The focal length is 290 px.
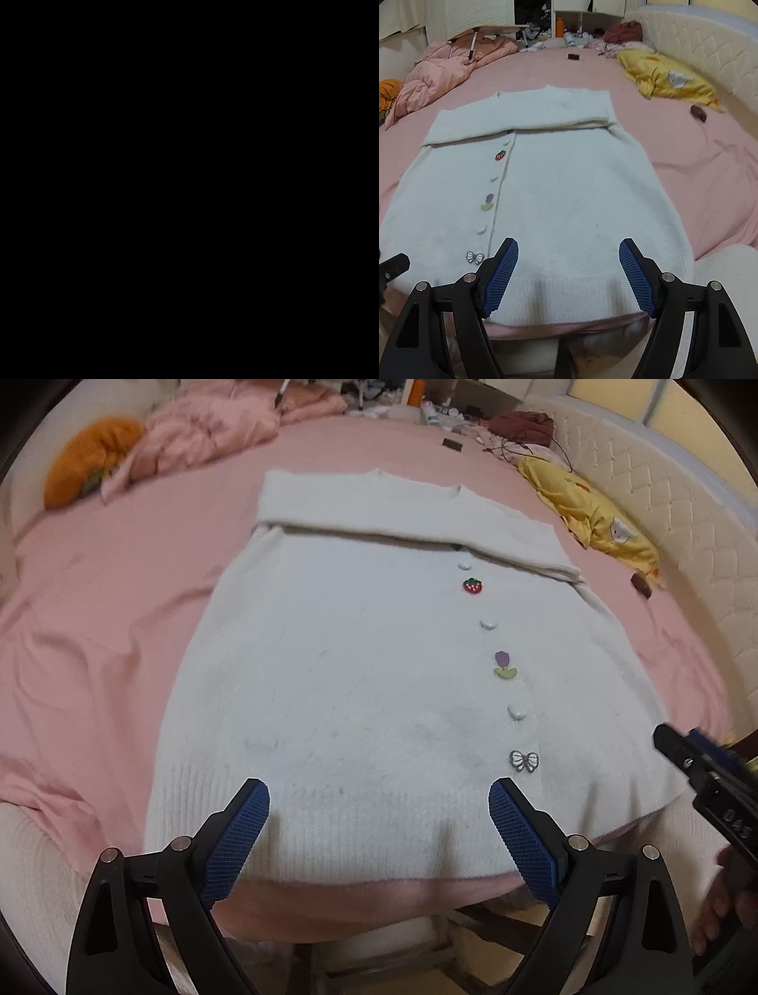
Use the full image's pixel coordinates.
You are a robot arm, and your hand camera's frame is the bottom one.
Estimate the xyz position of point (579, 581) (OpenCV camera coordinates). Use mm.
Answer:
(301, -179, 333)

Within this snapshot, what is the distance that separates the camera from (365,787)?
0.531ft

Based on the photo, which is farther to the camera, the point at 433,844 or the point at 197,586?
the point at 197,586

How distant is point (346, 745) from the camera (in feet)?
0.56

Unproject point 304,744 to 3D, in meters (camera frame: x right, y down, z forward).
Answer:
(-0.044, 0.025, 0.168)

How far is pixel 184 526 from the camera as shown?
0.27 metres

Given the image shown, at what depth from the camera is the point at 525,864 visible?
0.08 meters

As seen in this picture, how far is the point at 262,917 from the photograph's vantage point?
128 mm

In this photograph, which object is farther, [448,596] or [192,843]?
[448,596]

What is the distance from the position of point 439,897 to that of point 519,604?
280mm

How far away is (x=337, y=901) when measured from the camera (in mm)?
139

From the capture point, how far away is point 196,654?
0.18 meters

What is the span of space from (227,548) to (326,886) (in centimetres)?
32.2

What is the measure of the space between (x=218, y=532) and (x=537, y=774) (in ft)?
1.32

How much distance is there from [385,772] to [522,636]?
0.609 ft

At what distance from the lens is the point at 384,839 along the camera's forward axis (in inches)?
5.95

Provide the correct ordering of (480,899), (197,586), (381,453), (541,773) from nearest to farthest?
(480,899) → (541,773) → (197,586) → (381,453)
